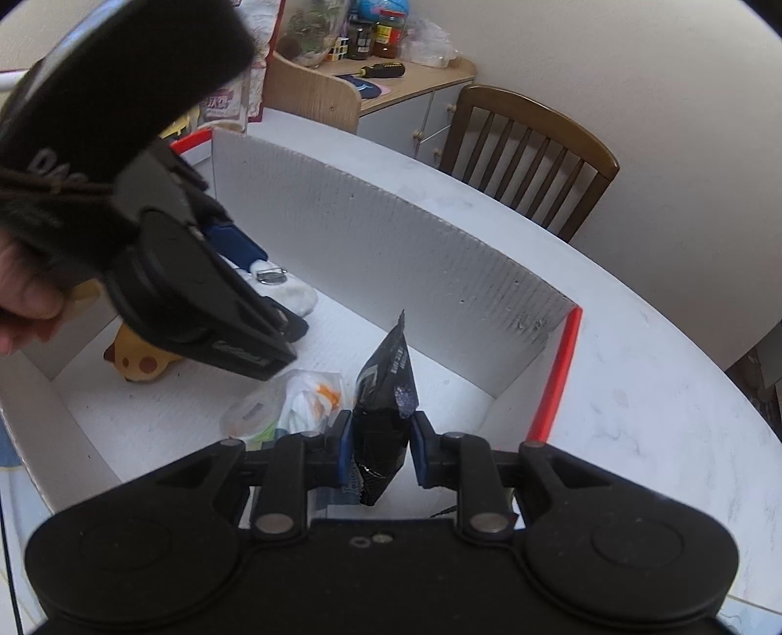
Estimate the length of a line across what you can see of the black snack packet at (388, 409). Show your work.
True size ≈ 2.2 cm
Edge pixels: (353, 405), (413, 413)
Apparent size = √((413 - 353)² + (413 - 405)²) = 61 px
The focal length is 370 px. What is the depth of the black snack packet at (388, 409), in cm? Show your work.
Distance = focal length × true size / apparent size = 370 × 2.2 / 61 = 13.3 cm
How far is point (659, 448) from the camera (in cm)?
25.5
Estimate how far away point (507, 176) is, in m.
0.93
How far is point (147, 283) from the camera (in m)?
0.08
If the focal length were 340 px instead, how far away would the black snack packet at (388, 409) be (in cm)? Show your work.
Distance = focal length × true size / apparent size = 340 × 2.2 / 61 = 12.3 cm
